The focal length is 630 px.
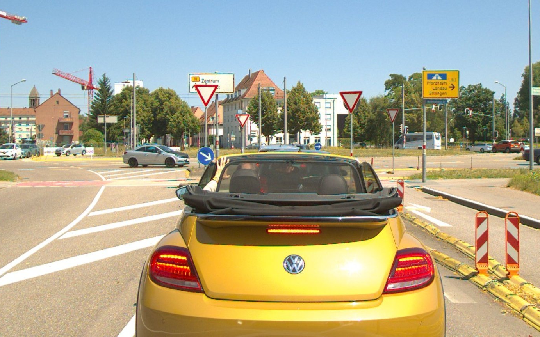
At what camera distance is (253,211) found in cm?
366

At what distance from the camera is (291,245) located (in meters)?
3.40

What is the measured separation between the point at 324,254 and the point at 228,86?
22.5 m

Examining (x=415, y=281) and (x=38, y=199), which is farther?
(x=38, y=199)

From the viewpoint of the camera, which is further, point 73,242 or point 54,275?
point 73,242

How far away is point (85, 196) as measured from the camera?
1994 cm

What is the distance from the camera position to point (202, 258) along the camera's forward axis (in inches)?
134

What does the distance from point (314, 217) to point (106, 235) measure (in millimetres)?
7867

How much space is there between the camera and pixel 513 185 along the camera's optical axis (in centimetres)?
2065

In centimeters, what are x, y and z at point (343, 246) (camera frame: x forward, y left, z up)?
(340, -40, -40)

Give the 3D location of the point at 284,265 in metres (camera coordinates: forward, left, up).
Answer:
(3.30, -0.08, -0.48)

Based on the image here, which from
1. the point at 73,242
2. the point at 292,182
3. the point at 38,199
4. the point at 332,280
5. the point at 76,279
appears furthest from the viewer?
the point at 38,199

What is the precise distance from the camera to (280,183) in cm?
461

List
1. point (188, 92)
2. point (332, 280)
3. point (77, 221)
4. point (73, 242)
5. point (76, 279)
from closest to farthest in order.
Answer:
point (332, 280) < point (76, 279) < point (73, 242) < point (77, 221) < point (188, 92)

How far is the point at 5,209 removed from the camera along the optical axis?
1642 cm

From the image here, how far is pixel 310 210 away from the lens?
3733mm

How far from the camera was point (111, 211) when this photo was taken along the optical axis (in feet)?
48.9

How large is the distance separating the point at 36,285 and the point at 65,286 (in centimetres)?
39

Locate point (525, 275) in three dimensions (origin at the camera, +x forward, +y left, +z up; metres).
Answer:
(7.51, -3.07, -1.22)

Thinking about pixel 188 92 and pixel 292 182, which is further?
pixel 188 92

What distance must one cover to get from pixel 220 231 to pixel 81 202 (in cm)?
1510

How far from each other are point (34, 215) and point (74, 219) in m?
1.61

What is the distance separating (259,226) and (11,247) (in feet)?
25.3
